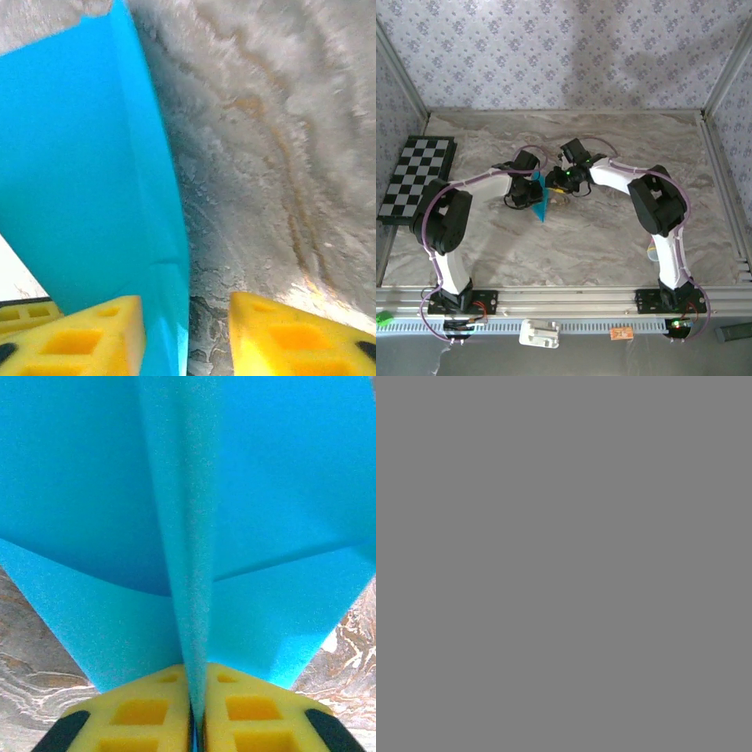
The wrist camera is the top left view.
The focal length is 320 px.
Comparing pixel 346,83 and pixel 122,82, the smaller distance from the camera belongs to pixel 346,83.
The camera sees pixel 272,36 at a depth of 9.3 cm.
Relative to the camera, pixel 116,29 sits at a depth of 11.7 cm.
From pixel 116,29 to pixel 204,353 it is 13.9 cm.
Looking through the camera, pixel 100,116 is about 12.2 cm away.
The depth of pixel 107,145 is 12.3 cm.
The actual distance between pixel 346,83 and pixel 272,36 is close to 2.6 cm.
